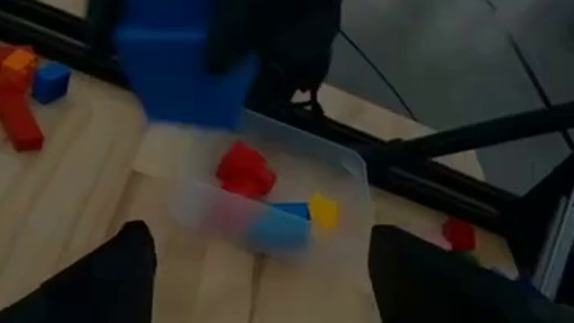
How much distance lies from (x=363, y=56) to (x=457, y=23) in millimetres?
1353

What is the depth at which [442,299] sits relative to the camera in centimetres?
8.3

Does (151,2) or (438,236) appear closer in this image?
(151,2)

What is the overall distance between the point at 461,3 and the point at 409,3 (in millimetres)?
735

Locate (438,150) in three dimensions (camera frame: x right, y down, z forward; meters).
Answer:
(0.170, -0.013, 0.616)

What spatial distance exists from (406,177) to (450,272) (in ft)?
1.937

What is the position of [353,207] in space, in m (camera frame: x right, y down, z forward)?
(0.064, 0.046, 0.521)

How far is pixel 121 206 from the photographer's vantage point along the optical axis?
0.456 meters

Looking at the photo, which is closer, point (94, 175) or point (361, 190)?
point (94, 175)

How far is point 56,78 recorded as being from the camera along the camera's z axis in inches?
19.23

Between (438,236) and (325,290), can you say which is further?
(438,236)

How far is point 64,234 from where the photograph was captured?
40.8cm

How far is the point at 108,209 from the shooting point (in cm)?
44.7

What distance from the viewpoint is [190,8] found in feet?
0.420

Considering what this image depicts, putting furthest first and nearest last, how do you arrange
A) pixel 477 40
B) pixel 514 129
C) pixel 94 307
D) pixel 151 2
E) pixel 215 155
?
1. pixel 477 40
2. pixel 514 129
3. pixel 215 155
4. pixel 151 2
5. pixel 94 307

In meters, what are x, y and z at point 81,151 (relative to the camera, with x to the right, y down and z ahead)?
(-0.199, -0.009, 0.478)

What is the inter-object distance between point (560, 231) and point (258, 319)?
0.395 metres

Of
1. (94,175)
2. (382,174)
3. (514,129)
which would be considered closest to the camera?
(94,175)

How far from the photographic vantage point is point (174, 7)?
0.127 meters

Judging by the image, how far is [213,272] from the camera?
0.452m

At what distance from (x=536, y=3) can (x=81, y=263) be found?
5638 millimetres

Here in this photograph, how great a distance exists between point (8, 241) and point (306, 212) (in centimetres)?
26.4

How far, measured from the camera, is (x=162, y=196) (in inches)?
19.12
